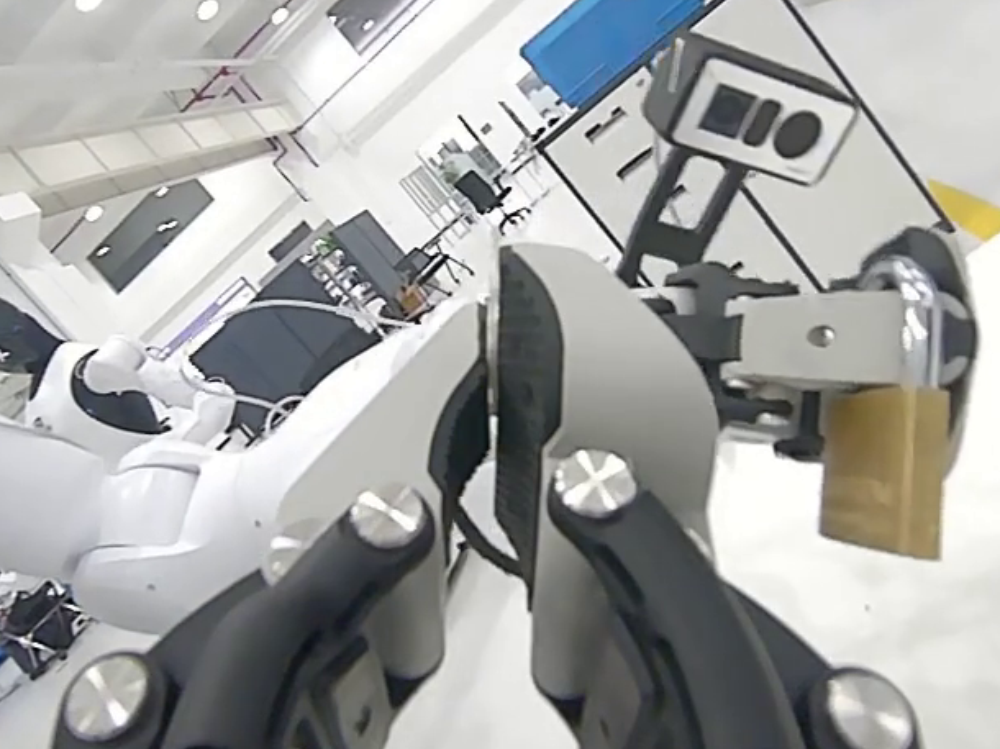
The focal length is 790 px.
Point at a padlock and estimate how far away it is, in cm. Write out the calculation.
Pixel: (884, 469)
Opposite edges: (880, 550), (891, 388)
Span in pixels = sqrt((891 - 880)^2 + (550 - 388)^2) = 162 px
Physical span ≈ 3.4 cm
Depth = focal length * physical span / span in pixels = 790 * 3.4 / 162 = 16.6 cm
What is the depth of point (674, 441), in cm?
10.0
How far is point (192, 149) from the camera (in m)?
5.922
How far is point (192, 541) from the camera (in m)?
0.448
